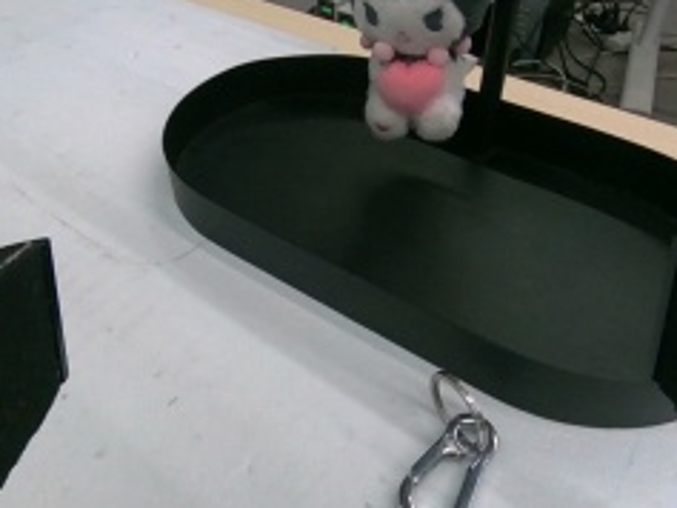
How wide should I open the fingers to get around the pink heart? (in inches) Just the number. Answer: 1.0
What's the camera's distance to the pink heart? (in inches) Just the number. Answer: 11.3
